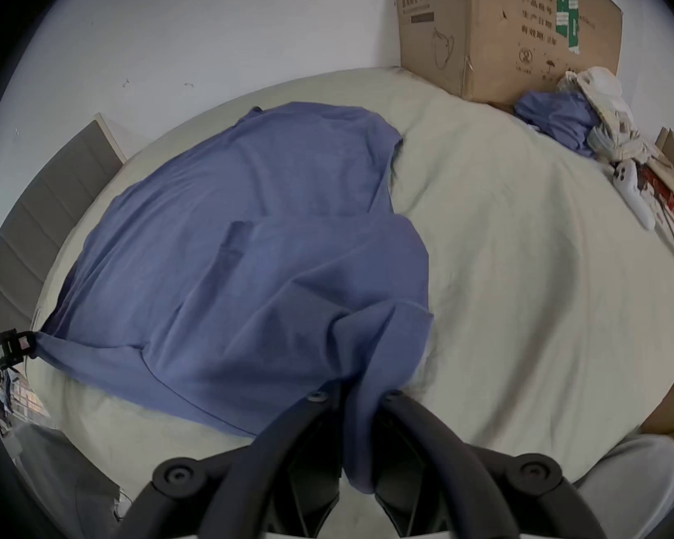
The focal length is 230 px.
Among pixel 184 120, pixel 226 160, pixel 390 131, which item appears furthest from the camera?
pixel 184 120

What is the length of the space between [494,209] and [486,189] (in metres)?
0.030

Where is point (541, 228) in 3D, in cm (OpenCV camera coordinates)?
(17.6, -3.9, 14.9)

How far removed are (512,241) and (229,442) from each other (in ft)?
0.800

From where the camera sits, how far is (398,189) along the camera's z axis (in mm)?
200

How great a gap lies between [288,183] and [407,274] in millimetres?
164

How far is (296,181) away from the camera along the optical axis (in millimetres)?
234

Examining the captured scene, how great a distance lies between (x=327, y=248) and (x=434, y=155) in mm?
176

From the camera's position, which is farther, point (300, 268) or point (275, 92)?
point (275, 92)

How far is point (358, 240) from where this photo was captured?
0.510 feet

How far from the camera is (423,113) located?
30.8 centimetres

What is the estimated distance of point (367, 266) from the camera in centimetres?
14.5

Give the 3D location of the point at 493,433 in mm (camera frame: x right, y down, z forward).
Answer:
(80, 86, 83)

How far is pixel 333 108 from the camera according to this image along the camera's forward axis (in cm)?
32.3

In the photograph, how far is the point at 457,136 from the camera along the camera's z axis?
0.252 metres

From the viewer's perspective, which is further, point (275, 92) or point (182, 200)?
point (275, 92)

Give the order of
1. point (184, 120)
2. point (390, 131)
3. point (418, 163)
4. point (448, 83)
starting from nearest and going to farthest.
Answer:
point (418, 163)
point (390, 131)
point (448, 83)
point (184, 120)

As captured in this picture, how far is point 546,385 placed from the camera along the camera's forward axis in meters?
0.086

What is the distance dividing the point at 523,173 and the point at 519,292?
170 mm

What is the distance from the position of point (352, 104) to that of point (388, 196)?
0.308 metres

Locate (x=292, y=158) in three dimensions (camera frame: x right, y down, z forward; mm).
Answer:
(-56, -136, 265)

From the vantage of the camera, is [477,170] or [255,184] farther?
[255,184]

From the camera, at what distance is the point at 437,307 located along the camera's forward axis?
0.431 ft
